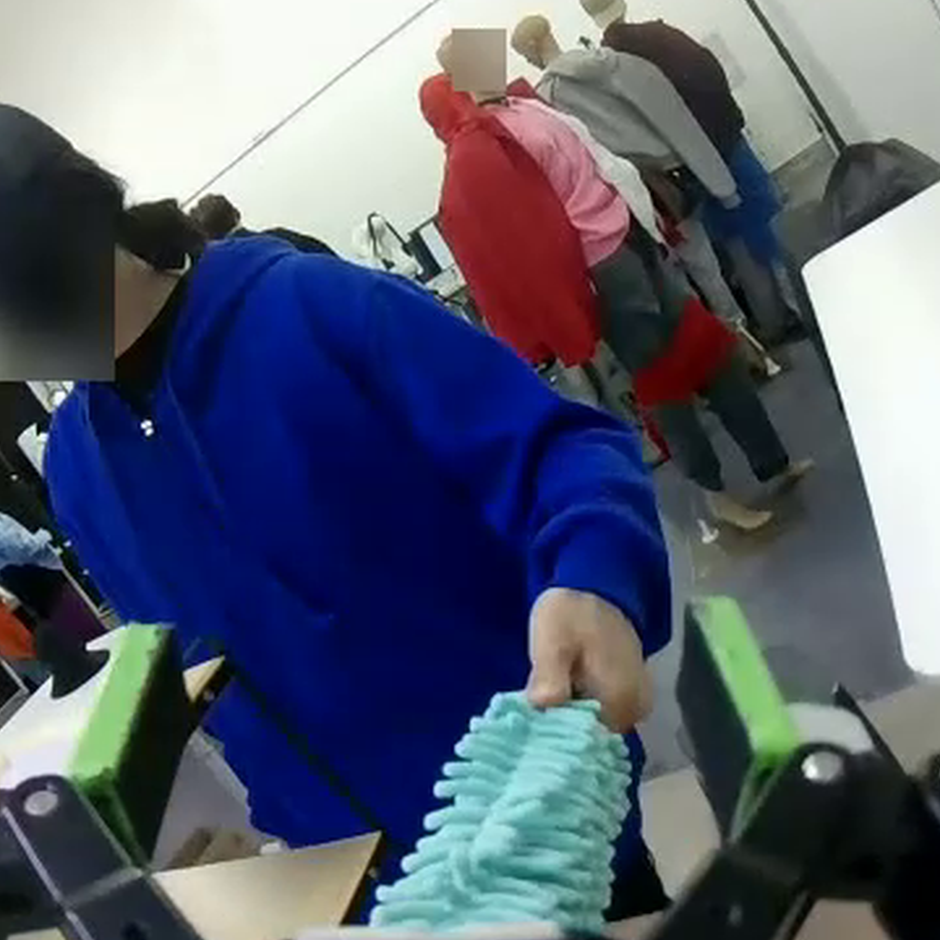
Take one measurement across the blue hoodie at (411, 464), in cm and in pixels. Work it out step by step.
True size ~ 35.0 cm
Edges: (240, 673), (506, 351)
Size in pixels = sqrt((506 - 240)**2 + (673 - 351)**2) = 418 px
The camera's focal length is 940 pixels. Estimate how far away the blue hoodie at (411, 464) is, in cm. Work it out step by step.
Depth = focal length * true size / size in pixels = 940 * 35.0 / 418 = 78.7 cm
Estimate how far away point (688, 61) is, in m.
3.160
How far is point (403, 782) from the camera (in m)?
0.742
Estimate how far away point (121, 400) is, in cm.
78.3
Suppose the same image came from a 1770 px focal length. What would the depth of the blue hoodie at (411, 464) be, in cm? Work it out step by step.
Depth = focal length * true size / size in pixels = 1770 * 35.0 / 418 = 148.2 cm
